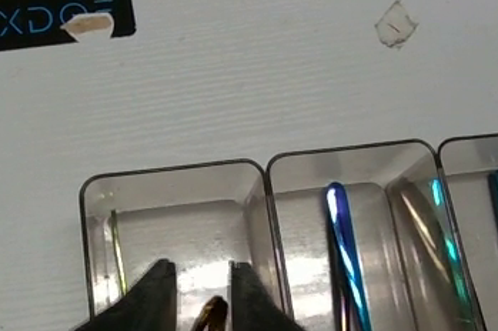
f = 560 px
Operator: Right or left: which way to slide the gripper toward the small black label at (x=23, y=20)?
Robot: Left
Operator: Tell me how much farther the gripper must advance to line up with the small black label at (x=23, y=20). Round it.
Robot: 20 centimeters
